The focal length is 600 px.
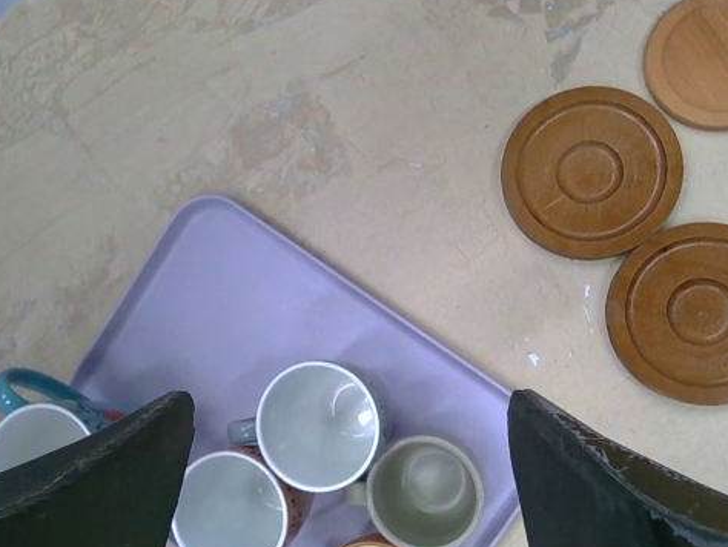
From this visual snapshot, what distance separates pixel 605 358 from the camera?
14.38 inches

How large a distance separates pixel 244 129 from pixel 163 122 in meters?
0.07

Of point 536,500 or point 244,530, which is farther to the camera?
point 244,530

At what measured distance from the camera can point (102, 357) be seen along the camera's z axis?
44.7 cm

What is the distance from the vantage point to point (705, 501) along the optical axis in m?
0.08

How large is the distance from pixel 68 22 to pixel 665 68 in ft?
1.48

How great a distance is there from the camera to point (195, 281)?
437mm

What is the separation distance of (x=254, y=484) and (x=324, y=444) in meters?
0.05

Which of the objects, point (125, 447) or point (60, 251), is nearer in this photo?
point (125, 447)

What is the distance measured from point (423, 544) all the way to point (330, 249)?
0.655ft

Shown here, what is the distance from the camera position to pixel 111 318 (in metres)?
0.44

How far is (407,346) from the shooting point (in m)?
0.39

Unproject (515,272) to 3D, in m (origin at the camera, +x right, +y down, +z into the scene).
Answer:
(0.098, 0.000, 0.386)

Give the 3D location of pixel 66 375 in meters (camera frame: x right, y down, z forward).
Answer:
(-0.227, 0.078, 0.457)

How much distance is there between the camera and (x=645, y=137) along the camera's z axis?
14.49 inches

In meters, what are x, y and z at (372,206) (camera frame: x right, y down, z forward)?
(0.006, -0.045, 0.415)

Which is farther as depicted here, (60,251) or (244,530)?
(60,251)

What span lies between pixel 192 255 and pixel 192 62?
0.15m

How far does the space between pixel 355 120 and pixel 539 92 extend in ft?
0.41

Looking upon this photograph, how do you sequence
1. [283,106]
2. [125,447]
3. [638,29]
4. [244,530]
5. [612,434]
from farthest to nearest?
[283,106]
[638,29]
[612,434]
[244,530]
[125,447]

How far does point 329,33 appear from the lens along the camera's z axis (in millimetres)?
439

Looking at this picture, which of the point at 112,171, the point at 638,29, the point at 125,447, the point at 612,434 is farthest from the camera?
the point at 112,171

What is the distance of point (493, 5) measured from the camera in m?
0.41
